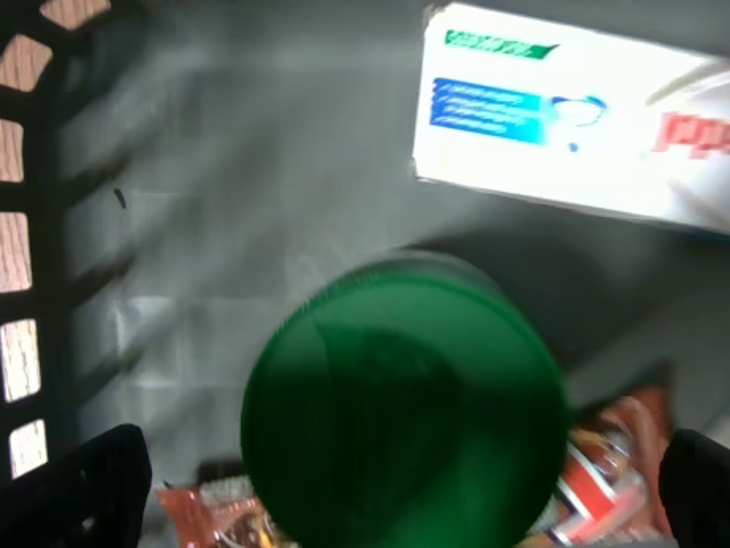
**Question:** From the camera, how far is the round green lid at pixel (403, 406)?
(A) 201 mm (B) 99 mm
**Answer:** B

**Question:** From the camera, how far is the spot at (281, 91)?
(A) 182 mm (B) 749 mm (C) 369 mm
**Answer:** A

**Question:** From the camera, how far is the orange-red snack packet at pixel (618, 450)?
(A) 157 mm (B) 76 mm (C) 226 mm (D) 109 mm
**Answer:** A

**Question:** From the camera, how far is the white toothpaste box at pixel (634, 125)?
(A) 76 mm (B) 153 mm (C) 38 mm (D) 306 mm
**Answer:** B

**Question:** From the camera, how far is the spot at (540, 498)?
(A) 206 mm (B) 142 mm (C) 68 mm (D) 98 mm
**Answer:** D

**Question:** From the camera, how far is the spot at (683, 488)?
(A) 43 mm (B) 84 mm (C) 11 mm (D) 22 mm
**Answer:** B

